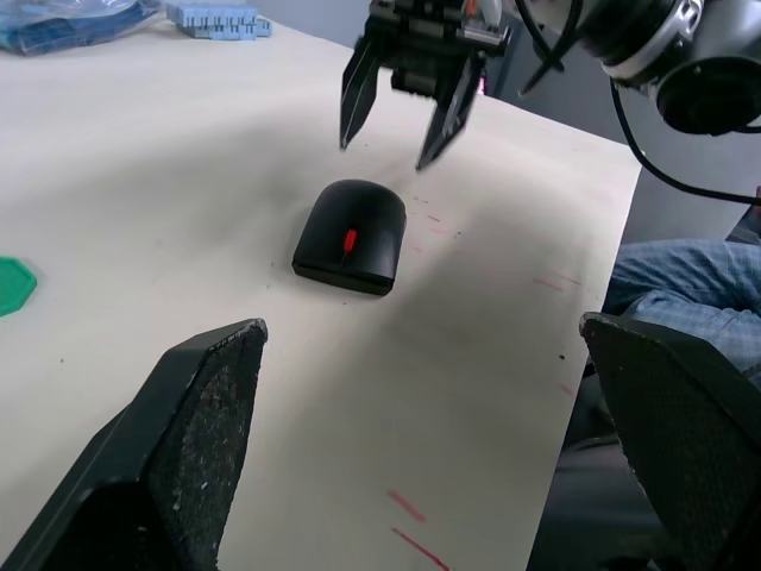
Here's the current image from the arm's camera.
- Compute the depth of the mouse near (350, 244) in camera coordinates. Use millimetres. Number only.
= 267
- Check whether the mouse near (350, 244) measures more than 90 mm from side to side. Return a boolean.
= False
